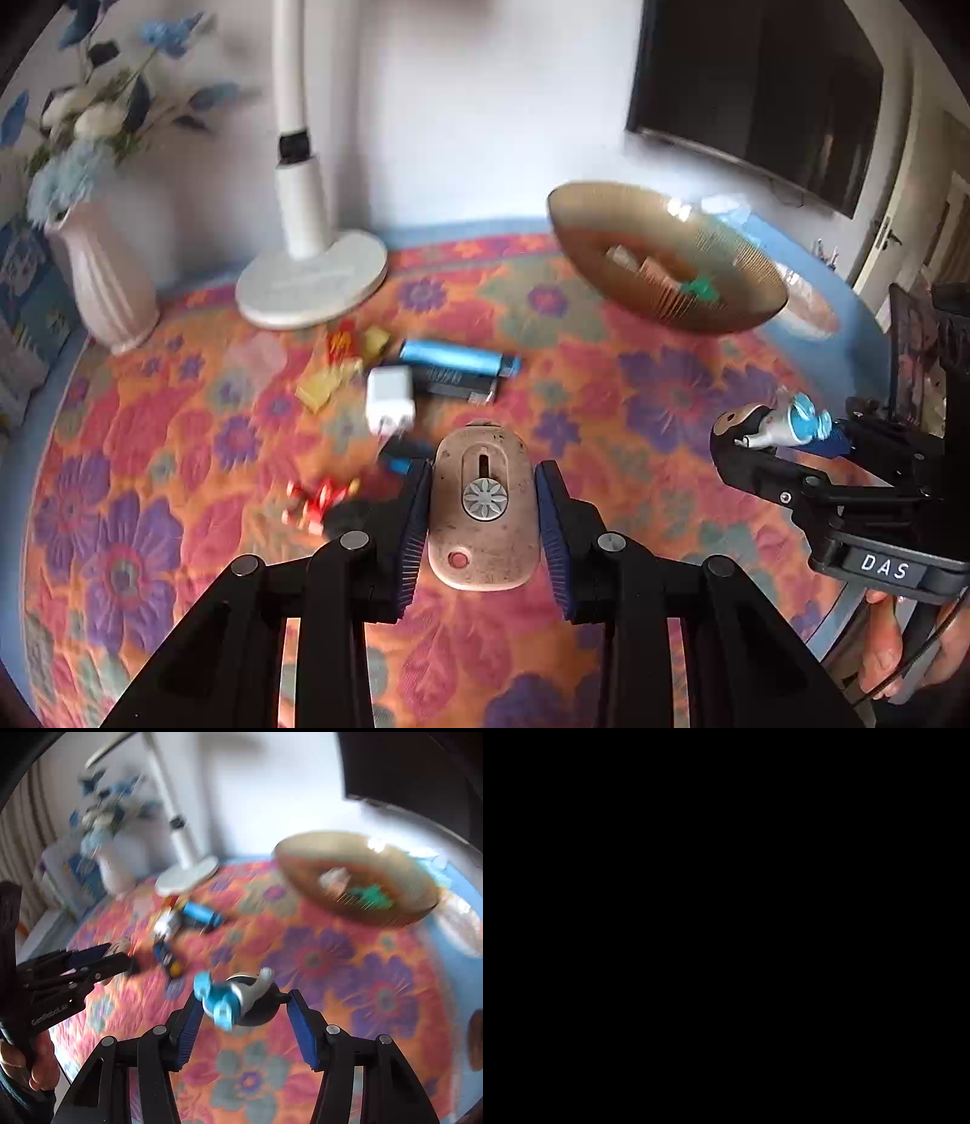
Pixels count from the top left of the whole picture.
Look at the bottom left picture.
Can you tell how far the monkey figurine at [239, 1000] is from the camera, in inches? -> About 3.6 inches
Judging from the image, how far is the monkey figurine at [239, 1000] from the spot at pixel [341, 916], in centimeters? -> About 16.5 centimeters
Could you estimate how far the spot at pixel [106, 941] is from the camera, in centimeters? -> About 30.6 centimeters
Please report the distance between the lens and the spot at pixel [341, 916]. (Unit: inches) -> About 7.5 inches
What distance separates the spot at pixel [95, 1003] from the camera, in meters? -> About 0.207 meters
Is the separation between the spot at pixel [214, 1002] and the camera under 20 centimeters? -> Yep
